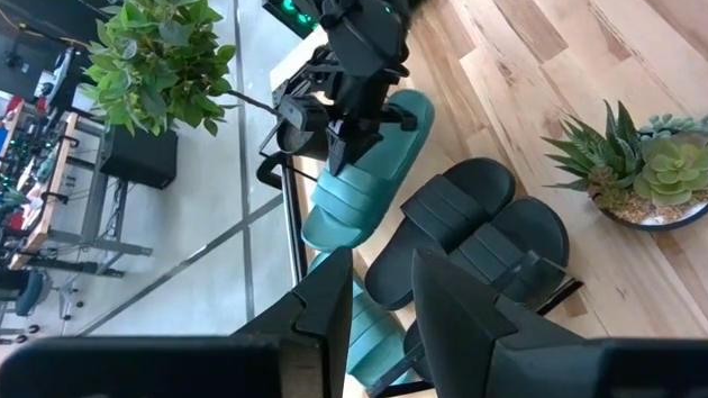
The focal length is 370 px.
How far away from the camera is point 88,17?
3.61 meters

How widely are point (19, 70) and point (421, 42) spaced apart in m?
4.24

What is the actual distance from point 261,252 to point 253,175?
63.6 centimetres

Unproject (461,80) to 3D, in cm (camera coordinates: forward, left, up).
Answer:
(59.8, -17.7, 19.5)

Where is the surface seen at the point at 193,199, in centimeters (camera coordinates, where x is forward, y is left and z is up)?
(322.8, 142.3, -0.6)

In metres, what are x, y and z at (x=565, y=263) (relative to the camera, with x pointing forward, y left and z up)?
(0.367, -0.216, -0.066)

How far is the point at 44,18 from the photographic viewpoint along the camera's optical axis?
11.093 feet

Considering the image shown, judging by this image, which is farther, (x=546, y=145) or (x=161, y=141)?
(x=161, y=141)

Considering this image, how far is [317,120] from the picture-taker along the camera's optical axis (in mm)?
397

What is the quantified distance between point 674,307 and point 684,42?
0.30 m

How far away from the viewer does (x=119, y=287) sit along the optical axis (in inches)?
147.67

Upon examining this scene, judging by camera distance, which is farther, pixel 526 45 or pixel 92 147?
pixel 92 147

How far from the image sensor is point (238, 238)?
8.508 ft

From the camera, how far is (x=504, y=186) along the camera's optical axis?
0.42 m

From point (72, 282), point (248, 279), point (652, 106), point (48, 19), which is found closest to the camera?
point (652, 106)

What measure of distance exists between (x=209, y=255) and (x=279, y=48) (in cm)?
174.5

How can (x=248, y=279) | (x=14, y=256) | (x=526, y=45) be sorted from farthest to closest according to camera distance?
(x=14, y=256), (x=248, y=279), (x=526, y=45)

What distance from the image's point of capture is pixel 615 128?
1.095 feet

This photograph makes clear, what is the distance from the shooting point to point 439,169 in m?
0.56

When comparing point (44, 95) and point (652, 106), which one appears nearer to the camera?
point (652, 106)

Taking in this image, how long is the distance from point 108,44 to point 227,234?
94.48 inches

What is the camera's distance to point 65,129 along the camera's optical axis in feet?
10.63

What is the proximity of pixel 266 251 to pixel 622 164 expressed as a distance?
219.0cm
